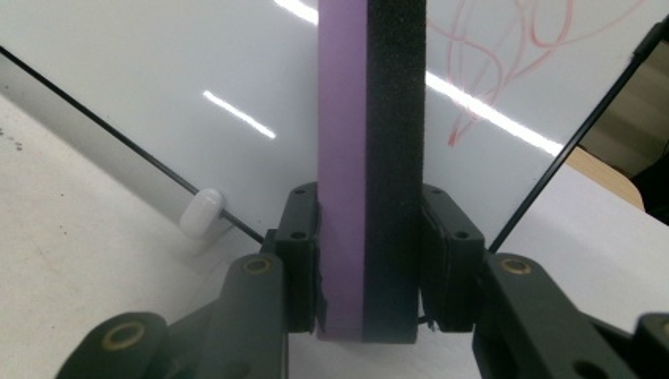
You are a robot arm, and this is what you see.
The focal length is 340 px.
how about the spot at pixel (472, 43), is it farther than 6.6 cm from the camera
yes

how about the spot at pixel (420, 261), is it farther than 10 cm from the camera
no

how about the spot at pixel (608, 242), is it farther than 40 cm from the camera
no

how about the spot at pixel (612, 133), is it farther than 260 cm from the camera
no

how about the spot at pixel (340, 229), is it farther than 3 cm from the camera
yes

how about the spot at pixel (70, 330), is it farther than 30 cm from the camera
no

